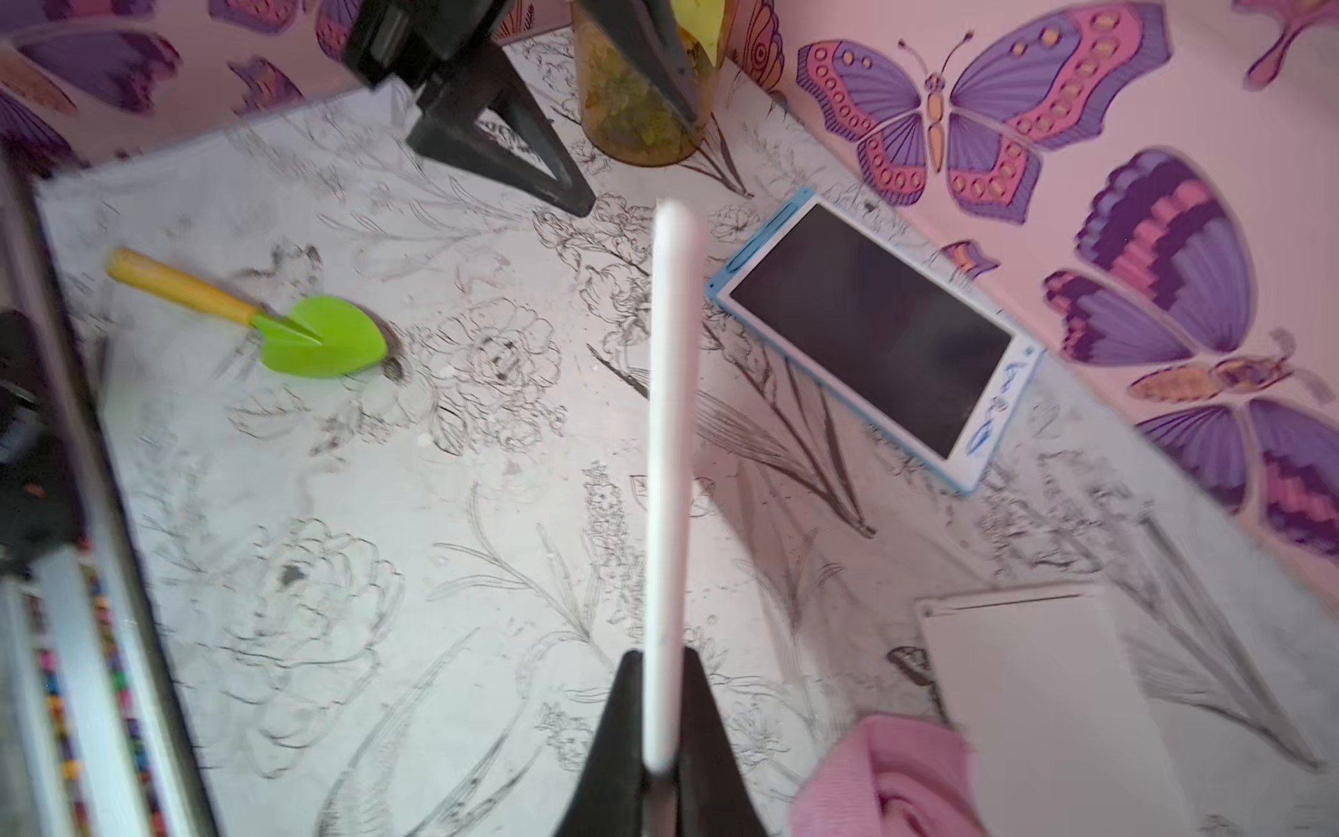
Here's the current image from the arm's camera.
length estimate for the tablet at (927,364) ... 28.3 centimetres
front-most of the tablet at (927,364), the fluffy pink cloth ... The fluffy pink cloth
